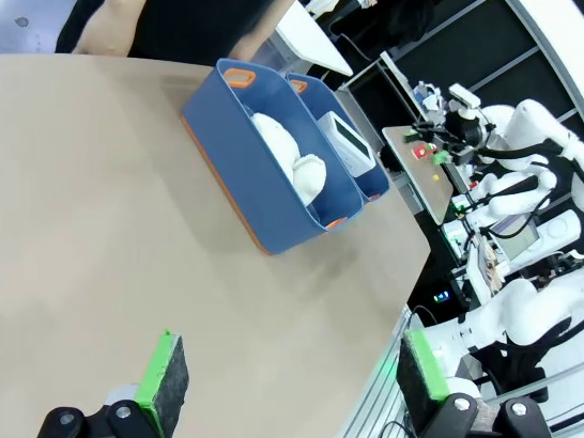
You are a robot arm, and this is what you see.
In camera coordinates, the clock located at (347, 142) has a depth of 70 cm.
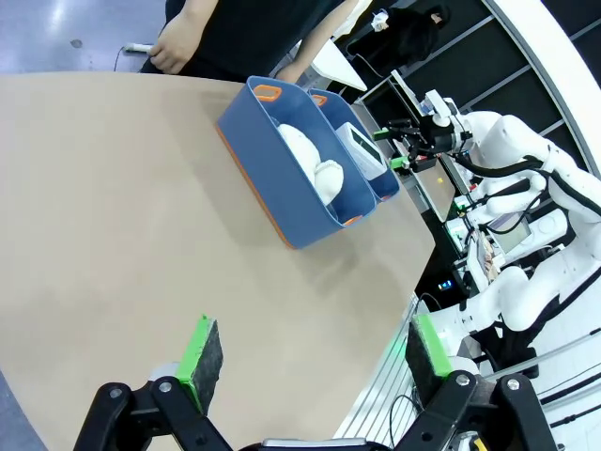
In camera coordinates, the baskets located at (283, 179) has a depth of 48 cm.
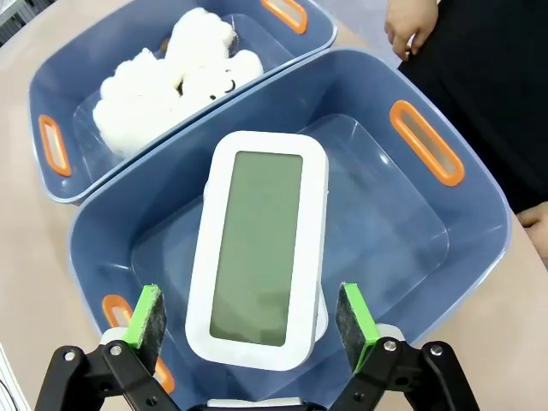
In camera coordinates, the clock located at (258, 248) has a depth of 16 cm.
